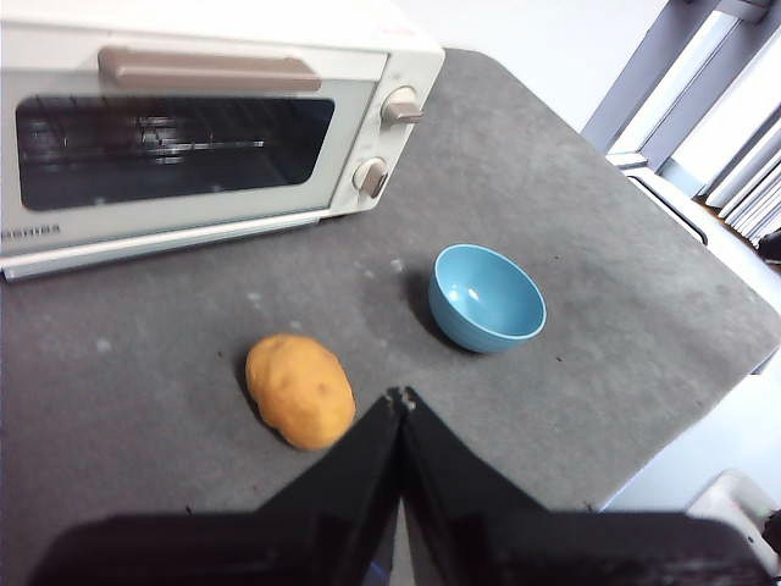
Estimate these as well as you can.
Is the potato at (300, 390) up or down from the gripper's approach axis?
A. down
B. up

A

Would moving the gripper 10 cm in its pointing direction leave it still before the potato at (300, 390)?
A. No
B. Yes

B

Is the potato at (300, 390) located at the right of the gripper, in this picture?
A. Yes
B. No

B

